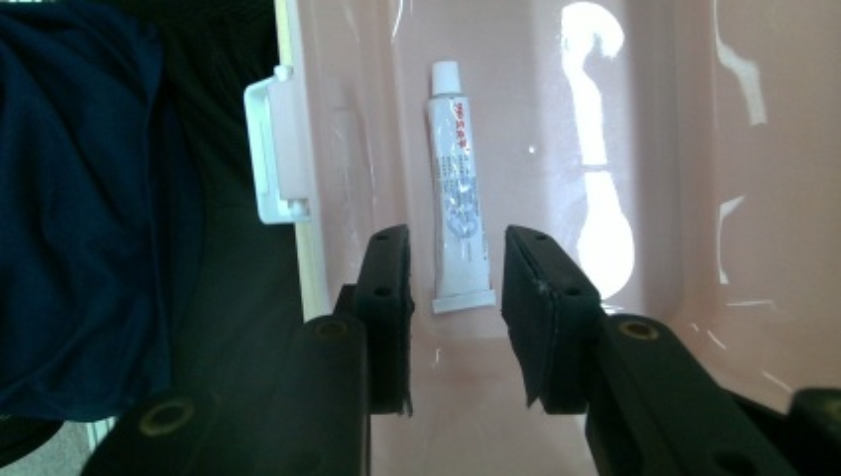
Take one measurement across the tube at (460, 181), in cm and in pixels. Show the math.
Real size ≈ 12.4 cm
Opposite edges: (458, 77), (464, 307)
Size in pixels = √((464 - 458)² + (307 - 77)²) = 230 px
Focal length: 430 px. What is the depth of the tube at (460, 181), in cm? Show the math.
Depth = focal length × real size / size in pixels = 430 × 12.4 / 230 = 23.2 cm
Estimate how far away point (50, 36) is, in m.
0.30
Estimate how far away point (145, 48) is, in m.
0.32
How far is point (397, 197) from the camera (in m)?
0.24
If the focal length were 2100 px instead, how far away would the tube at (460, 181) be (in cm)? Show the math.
Depth = focal length × real size / size in pixels = 2100 × 12.4 / 230 = 113.2 cm
